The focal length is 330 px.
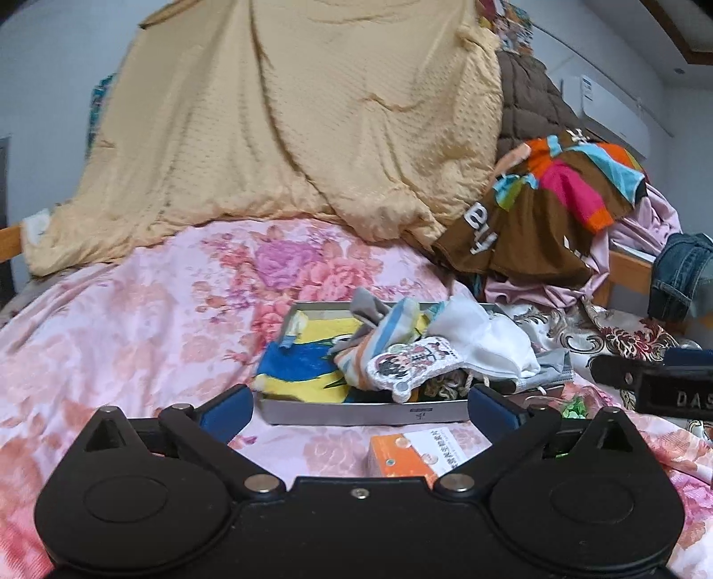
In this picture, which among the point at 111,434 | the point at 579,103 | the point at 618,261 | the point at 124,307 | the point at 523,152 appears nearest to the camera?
the point at 111,434

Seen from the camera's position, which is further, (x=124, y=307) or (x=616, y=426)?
(x=124, y=307)

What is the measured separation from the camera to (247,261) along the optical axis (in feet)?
1.92

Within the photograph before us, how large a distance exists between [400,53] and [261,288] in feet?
3.04

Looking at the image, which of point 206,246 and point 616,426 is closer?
point 616,426

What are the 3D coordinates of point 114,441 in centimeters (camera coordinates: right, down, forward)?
(-7.3, 3.9, 7.3)

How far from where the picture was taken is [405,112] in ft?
2.85

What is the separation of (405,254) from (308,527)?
687 millimetres

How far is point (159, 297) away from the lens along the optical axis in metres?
0.44

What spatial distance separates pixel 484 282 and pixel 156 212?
2.338 feet

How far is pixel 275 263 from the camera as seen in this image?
0.61m

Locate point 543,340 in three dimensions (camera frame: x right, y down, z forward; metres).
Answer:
(0.302, 0.053, 0.494)

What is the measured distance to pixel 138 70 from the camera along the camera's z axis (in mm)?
691

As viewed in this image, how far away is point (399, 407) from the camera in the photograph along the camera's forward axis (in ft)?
1.07

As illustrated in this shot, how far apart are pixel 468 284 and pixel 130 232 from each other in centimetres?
72.7

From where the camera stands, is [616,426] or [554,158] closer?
[616,426]

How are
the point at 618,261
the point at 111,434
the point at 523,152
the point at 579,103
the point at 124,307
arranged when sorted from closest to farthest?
the point at 111,434
the point at 124,307
the point at 618,261
the point at 523,152
the point at 579,103

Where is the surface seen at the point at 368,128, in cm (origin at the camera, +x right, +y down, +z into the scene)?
(2.2, -52.4, 87.3)

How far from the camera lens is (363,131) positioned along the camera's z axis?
0.87m

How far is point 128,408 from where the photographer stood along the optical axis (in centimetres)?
25.8

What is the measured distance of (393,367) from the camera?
33.2 centimetres

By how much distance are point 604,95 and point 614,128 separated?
18.5 cm

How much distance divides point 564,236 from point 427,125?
1.669 ft
